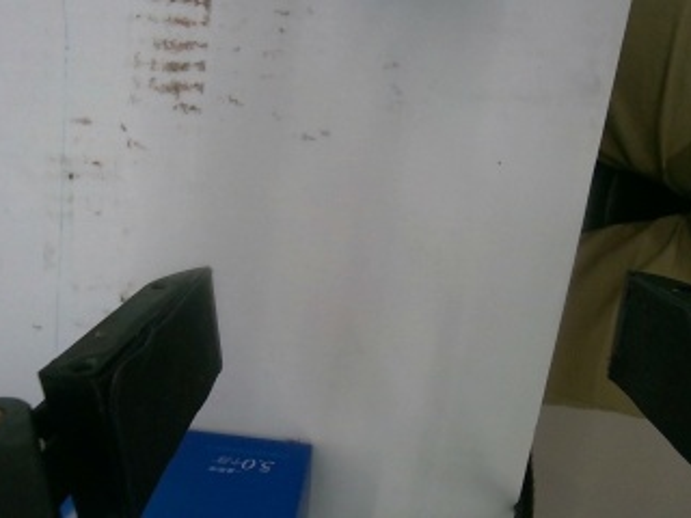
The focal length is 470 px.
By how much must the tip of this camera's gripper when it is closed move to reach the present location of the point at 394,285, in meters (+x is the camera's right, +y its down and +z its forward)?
(0.014, 0.008, 0.160)

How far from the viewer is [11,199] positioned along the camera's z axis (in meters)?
0.276

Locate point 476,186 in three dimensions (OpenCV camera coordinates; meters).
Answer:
(0.074, -0.041, 0.262)

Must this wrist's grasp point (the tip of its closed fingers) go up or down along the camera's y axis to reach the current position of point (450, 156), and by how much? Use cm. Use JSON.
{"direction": "up", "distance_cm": 6.5}

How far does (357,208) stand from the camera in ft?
0.877

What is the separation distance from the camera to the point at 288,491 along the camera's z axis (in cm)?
25.3

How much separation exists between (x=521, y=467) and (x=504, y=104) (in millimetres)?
219

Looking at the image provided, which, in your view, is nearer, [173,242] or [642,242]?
[173,242]

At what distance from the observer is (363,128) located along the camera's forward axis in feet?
0.854

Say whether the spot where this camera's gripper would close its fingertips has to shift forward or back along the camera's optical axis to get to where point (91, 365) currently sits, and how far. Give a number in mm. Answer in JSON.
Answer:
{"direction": "back", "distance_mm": 49}

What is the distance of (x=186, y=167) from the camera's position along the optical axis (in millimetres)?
268

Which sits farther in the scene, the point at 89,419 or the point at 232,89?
the point at 232,89

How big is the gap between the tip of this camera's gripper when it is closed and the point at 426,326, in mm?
169

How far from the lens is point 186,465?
267 mm

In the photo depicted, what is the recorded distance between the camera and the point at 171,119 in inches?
10.42

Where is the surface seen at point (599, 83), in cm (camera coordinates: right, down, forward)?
(14.0, -9.7, 25.1)

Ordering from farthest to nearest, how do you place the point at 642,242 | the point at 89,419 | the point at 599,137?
the point at 642,242 > the point at 599,137 > the point at 89,419

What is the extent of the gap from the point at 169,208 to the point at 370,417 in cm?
17.2

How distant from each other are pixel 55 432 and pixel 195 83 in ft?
0.773

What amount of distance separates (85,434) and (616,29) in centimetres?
29.8

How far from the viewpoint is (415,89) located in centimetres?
25.6

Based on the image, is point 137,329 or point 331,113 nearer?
point 137,329

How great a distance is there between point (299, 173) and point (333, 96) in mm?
47

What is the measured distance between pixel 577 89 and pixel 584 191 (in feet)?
0.184

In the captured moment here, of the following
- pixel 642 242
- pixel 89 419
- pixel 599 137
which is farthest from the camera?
pixel 642 242

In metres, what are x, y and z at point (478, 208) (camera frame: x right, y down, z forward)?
(0.076, -0.029, 0.264)

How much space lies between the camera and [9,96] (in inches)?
10.52
